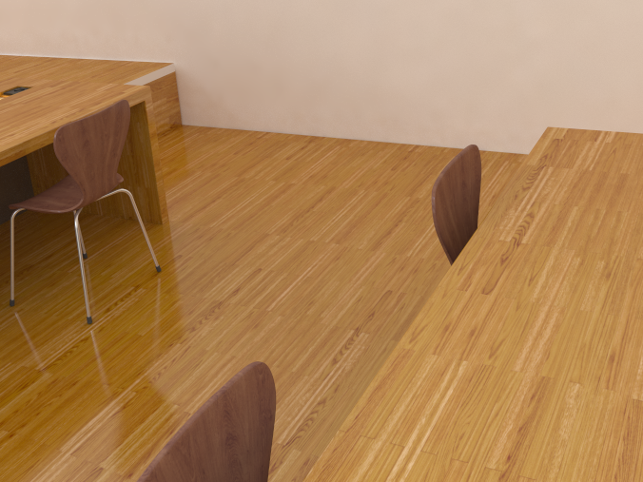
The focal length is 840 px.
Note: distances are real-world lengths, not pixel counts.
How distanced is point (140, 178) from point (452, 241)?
186cm

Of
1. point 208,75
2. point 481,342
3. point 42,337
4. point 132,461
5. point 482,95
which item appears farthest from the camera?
point 208,75

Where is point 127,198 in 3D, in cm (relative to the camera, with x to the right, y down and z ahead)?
(-85, -19, 366)

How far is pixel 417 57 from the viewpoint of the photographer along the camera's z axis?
4.19 meters

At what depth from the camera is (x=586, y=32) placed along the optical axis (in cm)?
381

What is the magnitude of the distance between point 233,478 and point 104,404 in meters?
1.26

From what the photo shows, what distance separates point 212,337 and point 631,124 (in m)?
2.27

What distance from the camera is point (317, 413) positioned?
2.37m

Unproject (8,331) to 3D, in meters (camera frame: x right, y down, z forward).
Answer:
(-1.08, 0.31, 2.88)

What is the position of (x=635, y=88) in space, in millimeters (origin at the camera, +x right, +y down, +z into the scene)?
(1415, -687, 3822)

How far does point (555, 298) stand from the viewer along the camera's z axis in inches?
65.4

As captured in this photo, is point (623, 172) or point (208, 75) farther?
point (208, 75)

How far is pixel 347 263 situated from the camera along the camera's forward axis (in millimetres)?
3190

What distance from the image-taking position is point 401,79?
428 cm

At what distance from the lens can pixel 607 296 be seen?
1.66m

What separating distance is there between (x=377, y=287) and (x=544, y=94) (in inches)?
61.8

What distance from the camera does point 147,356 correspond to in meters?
2.69

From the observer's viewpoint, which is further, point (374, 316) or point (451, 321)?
point (374, 316)

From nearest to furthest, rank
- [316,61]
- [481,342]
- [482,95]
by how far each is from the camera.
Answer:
1. [481,342]
2. [482,95]
3. [316,61]

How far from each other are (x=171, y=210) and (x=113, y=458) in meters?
1.70

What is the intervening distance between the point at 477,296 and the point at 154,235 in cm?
211

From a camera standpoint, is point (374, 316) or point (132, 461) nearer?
point (132, 461)

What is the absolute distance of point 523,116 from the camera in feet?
13.4
